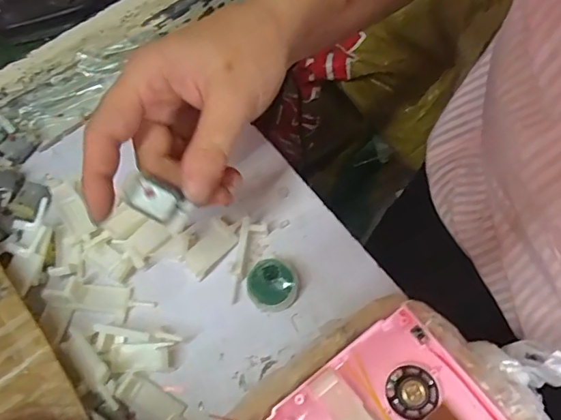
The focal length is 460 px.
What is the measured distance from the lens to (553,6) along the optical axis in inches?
7.92

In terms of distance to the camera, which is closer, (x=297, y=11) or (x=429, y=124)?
(x=297, y=11)

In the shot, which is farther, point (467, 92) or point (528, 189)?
point (467, 92)

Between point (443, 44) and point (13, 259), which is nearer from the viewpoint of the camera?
point (13, 259)

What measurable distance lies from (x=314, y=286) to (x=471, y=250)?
0.13 m

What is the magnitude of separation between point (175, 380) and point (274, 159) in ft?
0.56

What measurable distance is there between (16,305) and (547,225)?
1.008 feet

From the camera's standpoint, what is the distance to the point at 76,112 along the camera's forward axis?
0.39m

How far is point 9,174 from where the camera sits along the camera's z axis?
35.3 centimetres

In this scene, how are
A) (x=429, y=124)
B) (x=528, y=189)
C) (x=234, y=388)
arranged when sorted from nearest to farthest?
(x=528, y=189), (x=234, y=388), (x=429, y=124)

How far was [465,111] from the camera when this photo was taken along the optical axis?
1.228 feet

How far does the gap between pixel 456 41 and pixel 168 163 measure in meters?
0.52

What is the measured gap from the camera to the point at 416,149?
25.09 inches

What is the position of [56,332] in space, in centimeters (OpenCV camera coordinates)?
(-15.0, 8.2, 31.0)

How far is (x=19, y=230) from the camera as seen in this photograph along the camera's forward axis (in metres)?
0.32

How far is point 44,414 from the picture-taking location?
0.842ft

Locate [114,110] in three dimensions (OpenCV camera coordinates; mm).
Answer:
(-79, -47, 222)

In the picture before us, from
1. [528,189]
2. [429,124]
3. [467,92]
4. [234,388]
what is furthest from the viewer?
[429,124]

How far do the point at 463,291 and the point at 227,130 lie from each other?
0.38 meters

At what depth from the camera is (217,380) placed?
29.9cm

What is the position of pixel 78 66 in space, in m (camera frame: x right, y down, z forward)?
(-0.167, -0.118, 0.383)

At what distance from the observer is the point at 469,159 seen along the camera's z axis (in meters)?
0.37

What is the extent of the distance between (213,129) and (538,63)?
156 mm
